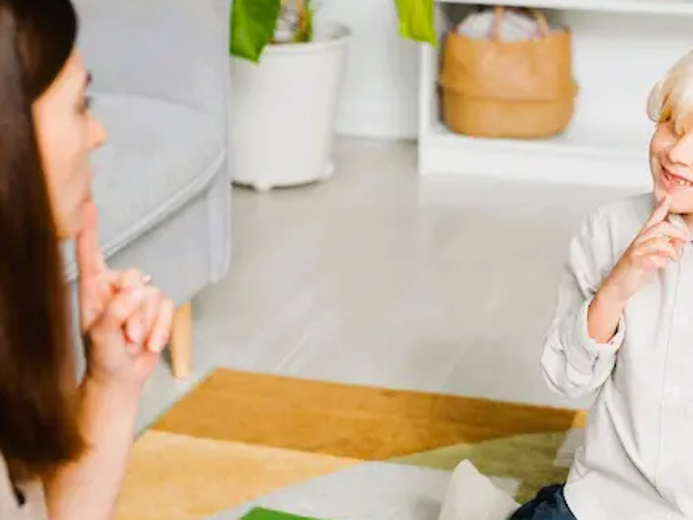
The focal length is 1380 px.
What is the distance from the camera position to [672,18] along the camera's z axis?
11.5ft

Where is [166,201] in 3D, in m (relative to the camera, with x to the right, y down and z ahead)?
(-0.26, -0.08, 2.03)

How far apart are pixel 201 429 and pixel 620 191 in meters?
1.62

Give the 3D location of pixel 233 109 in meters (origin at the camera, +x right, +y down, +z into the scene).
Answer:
(-0.27, -0.35, 3.30)

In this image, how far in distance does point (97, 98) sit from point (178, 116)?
0.47 feet

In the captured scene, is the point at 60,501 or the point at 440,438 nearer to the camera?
the point at 60,501

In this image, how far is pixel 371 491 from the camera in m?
1.88

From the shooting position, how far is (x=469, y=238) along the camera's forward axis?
297cm

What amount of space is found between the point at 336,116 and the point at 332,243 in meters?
0.78

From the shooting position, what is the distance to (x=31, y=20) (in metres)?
0.88

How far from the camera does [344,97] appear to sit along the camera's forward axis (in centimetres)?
382

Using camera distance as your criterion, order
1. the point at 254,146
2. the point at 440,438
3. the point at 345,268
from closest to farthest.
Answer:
the point at 440,438 < the point at 345,268 < the point at 254,146

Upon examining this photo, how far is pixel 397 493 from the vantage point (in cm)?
187

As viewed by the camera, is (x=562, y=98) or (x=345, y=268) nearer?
(x=345, y=268)

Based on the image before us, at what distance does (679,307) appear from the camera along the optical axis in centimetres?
142

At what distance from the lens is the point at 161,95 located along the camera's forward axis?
7.32 ft

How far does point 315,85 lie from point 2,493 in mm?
2472

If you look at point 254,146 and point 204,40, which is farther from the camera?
point 254,146

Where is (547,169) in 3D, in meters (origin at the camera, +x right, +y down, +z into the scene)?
(0.50, -0.23, 3.43)

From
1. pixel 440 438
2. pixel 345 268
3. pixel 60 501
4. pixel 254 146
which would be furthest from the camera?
pixel 254 146

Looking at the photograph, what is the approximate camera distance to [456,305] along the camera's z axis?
256 centimetres

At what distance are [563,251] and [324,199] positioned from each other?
0.65m

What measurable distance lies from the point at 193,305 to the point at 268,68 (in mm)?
862
